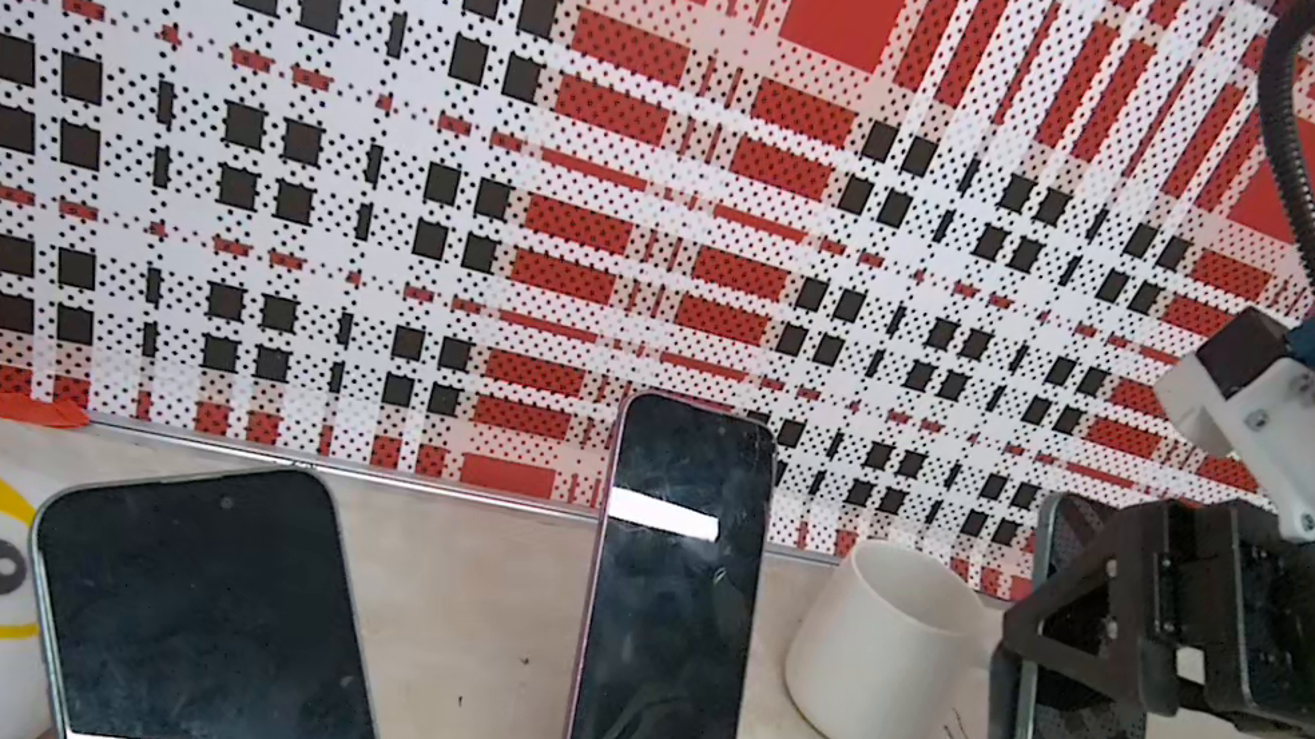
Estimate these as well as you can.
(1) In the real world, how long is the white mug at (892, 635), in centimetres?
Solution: About 11.7 cm.
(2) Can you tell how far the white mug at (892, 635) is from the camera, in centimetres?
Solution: Estimated at 46.7 cm.
